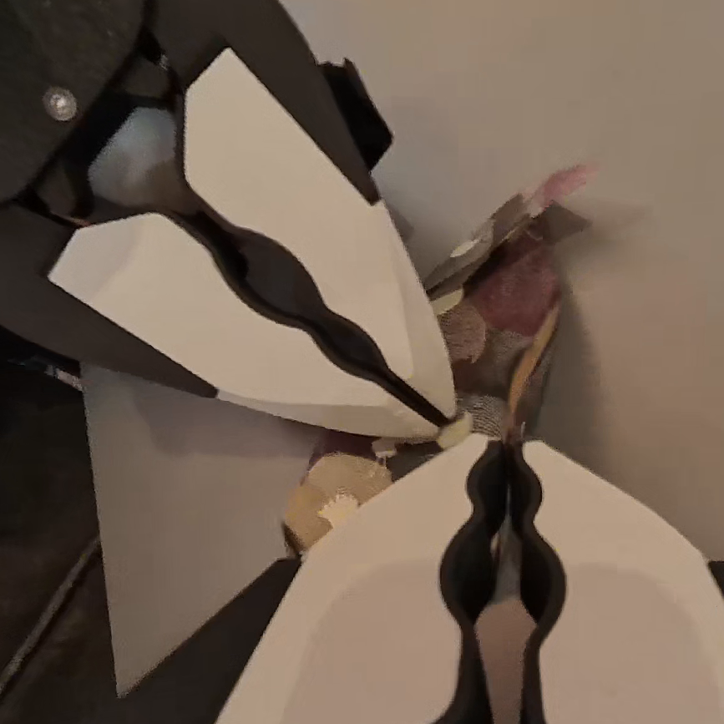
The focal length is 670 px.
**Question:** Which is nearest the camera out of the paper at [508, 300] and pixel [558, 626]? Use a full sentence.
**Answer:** In this photo, of the paper at [508, 300] and pixel [558, 626], the one closer to the camera is pixel [558, 626].

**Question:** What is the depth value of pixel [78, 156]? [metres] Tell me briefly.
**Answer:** Along the camera's viewing axis, pixel [78, 156] is 0.174 m out.

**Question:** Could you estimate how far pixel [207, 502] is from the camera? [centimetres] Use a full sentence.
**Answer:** Relative to the camera, pixel [207, 502] sits at a depth of 22.8 cm.

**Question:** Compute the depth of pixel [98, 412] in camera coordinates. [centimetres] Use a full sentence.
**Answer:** From the viewpoint of this photo, pixel [98, 412] is 28.0 cm away.

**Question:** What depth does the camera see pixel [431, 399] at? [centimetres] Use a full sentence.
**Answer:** In this image, the depth of pixel [431, 399] is roughly 17.7 cm.

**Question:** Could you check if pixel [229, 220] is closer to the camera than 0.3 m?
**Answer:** Yes.

